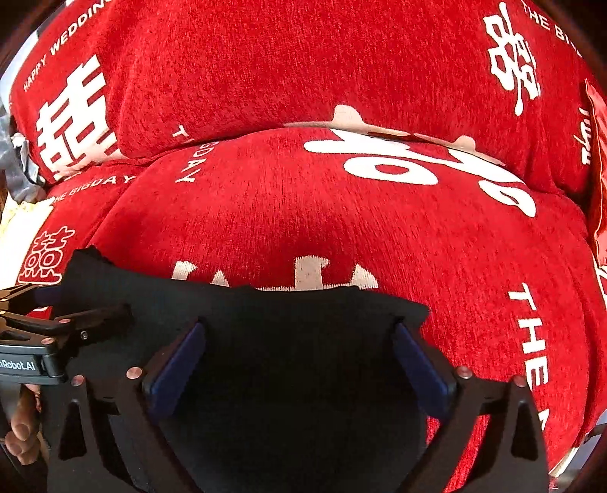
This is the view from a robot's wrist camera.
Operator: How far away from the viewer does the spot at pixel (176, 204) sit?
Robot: Looking through the camera, the spot at pixel (176, 204) is about 23.7 cm away.
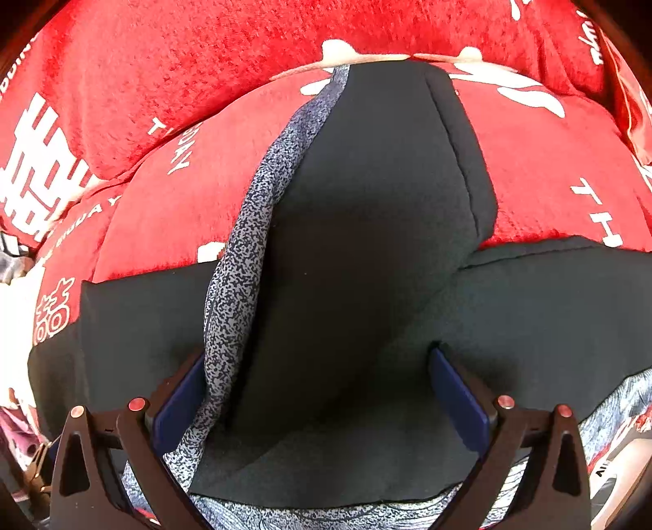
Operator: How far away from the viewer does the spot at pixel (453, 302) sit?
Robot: Looking through the camera, the spot at pixel (453, 302) is about 10.1 cm away.
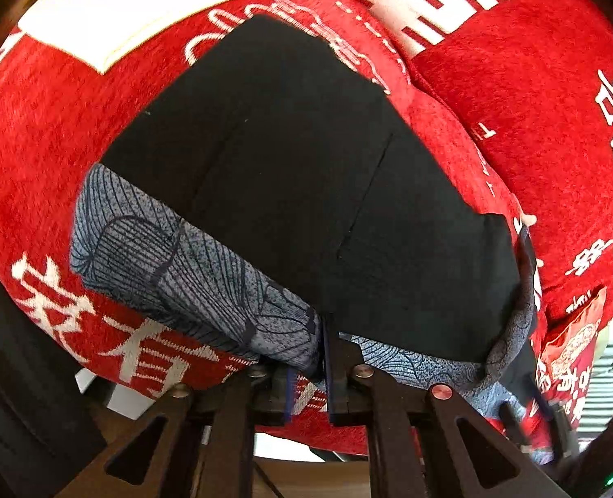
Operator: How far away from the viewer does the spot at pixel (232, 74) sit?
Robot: Looking through the camera, the spot at pixel (232, 74) is about 9.7 cm away.
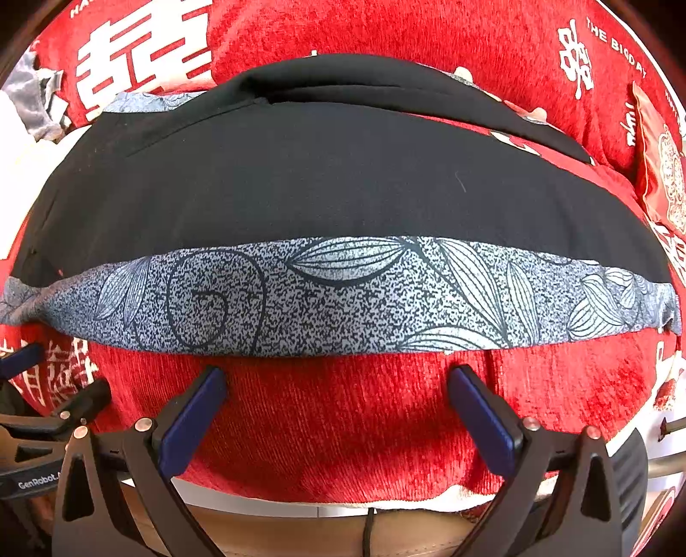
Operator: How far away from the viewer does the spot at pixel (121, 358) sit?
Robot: Looking through the camera, the spot at pixel (121, 358) is about 10.9 cm away.
